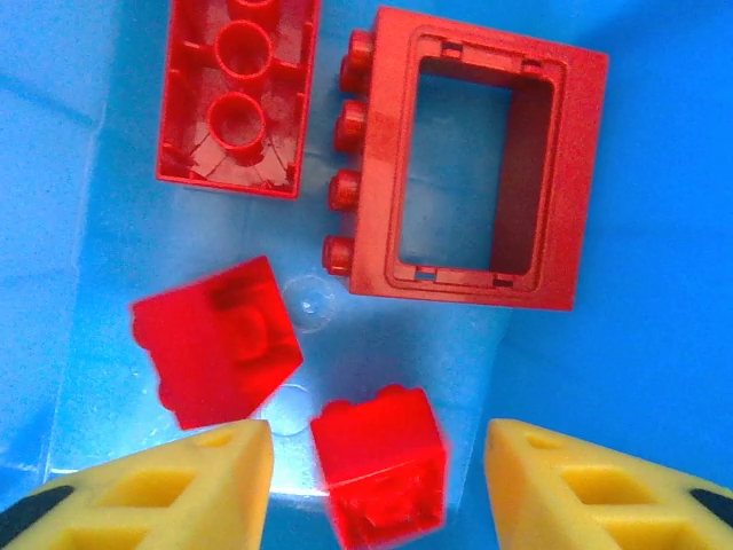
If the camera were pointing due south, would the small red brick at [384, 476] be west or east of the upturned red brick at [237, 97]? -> west
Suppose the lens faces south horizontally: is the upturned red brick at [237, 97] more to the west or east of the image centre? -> east
